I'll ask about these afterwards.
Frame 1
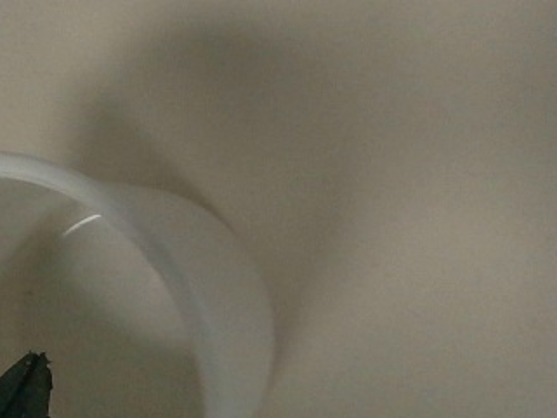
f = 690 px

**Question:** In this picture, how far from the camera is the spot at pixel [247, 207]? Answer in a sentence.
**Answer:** The camera sees the spot at pixel [247, 207] at a depth of 21.1 centimeters.

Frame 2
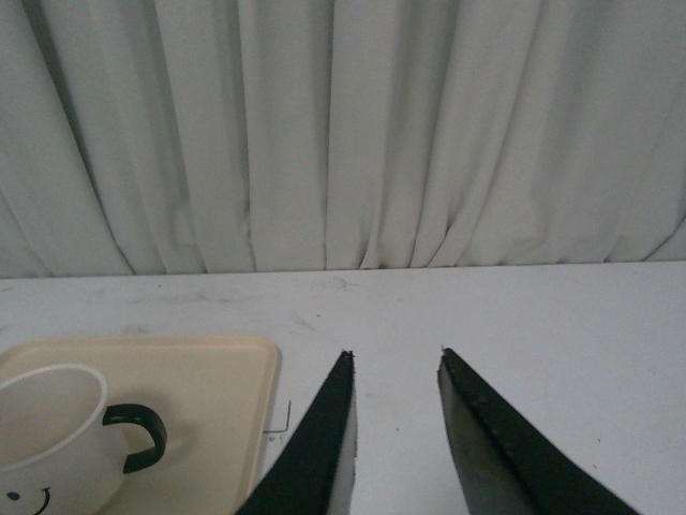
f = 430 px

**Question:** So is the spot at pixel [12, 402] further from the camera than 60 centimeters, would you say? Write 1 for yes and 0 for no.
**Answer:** 0

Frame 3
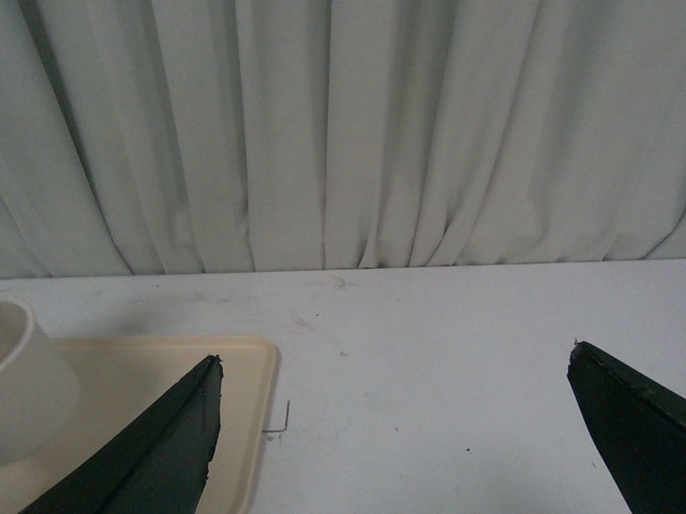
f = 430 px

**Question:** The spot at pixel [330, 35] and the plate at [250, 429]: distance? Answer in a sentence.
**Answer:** A straight line from the spot at pixel [330, 35] to the plate at [250, 429] would be 39.8 centimeters long.

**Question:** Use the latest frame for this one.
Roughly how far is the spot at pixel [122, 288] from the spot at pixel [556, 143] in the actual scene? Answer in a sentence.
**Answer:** Measured in 3D, the distance from the spot at pixel [122, 288] to the spot at pixel [556, 143] is 60.6 centimeters.

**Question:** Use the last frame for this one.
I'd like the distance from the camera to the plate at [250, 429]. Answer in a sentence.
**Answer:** The z-distance from the camera to the plate at [250, 429] is 39.3 centimeters.

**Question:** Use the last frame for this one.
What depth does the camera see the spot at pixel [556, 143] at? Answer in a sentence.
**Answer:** The scene depth at the spot at pixel [556, 143] is 52.8 centimeters.

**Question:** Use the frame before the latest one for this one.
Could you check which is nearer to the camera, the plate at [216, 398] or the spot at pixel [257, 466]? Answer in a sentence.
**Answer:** Between the plate at [216, 398] and the spot at pixel [257, 466], the lens is nearest to the spot at pixel [257, 466].

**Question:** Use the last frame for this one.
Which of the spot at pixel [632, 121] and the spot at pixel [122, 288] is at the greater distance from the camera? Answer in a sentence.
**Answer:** Of the two, the spot at pixel [632, 121] and the spot at pixel [122, 288], the farther is the spot at pixel [122, 288].

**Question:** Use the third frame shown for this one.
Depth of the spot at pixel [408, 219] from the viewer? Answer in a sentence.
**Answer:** Measured from the camera, the spot at pixel [408, 219] is 57.8 centimeters away.

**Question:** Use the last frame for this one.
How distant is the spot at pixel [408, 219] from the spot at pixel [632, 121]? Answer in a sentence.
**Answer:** Taking depth into account, the spot at pixel [632, 121] and the spot at pixel [408, 219] are 28.9 centimeters apart.

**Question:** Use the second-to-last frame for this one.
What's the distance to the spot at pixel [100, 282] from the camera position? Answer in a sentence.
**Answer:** The z-distance from the camera to the spot at pixel [100, 282] is 60.7 centimeters.

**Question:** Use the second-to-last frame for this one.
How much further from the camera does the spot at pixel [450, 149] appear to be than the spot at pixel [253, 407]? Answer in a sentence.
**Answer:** The depth gap between the spot at pixel [253, 407] and the farther spot at pixel [450, 149] is 9.4 centimeters.

